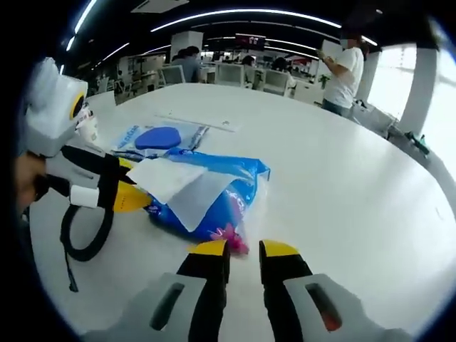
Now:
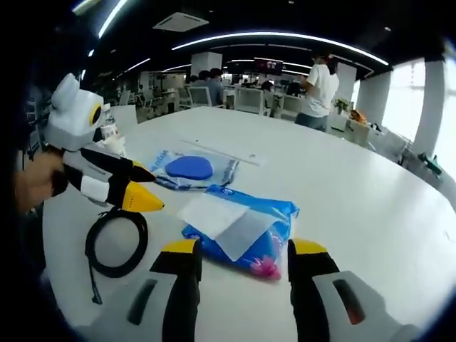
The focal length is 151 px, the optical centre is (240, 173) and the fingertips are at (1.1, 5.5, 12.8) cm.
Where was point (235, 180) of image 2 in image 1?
[202, 145]
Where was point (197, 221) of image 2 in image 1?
[148, 182]
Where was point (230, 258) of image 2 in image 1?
[186, 228]
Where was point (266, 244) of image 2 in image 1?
[224, 207]
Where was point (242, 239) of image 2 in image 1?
[198, 204]
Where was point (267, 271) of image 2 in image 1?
[231, 242]
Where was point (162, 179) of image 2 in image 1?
[129, 153]
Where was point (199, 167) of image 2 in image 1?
[168, 137]
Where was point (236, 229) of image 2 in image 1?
[191, 193]
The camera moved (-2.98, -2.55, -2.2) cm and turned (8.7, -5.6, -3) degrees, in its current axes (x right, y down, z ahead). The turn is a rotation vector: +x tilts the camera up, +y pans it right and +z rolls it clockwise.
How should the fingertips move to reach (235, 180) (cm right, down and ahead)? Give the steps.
In image 1: (202, 145)
Lens distortion: too large to triangulate
Estimated depth ≈ 32.2 cm
Right of the camera = (x − centre x) × depth ÷ focal length = (235 − 240) × 32.2 ÷ 151 = -1.1 cm
Down from the camera = (y − centre y) × depth ÷ focal length = (180 − 173) × 32.2 ÷ 151 = 1.5 cm
Offset = (right, down, depth) − fingertips = (-1.1, 1.5, 32.2) − (1.1, 5.5, 12.8) = (-2.2, -4.0, 19.4) cm
Between the fingers? no
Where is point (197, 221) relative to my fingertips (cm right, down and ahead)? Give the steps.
In image 1: (148, 182)
Lens distortion: too large to triangulate
Estimated depth ≈ 15.2 cm
Right of the camera ≈ -4.6 cm
Down from the camera ≈ 5.1 cm
Offset = (right, down, depth) − fingertips = (-4.6, 5.1, 15.2) − (1.1, 5.5, 12.8) = (-5.7, -0.4, 2.4) cm
Between the fingers? no
